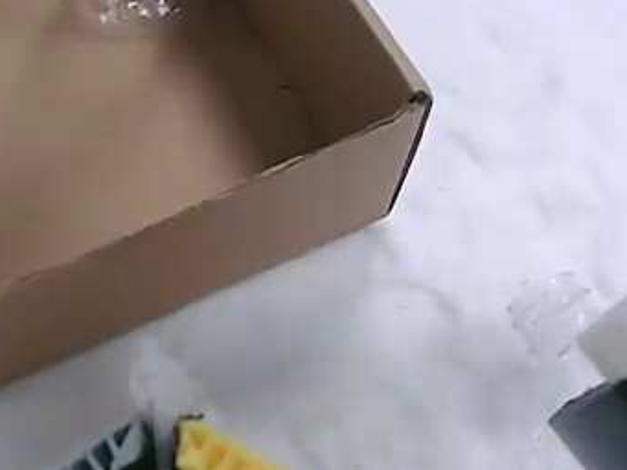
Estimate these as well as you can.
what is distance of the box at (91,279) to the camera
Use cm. It's about 19.4 centimeters away.
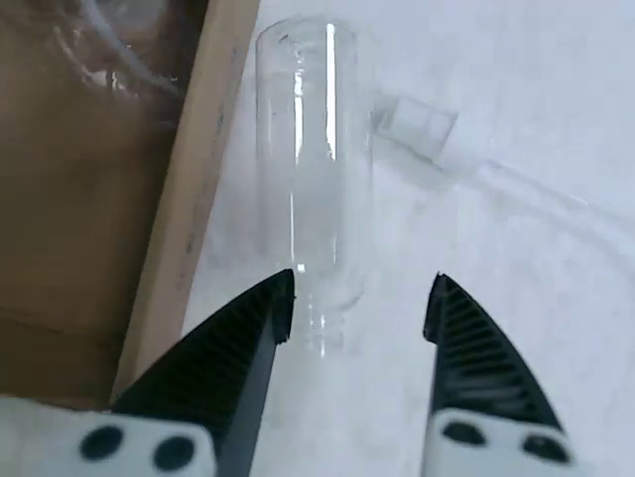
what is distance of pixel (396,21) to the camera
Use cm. It's about 21.1 centimeters away.
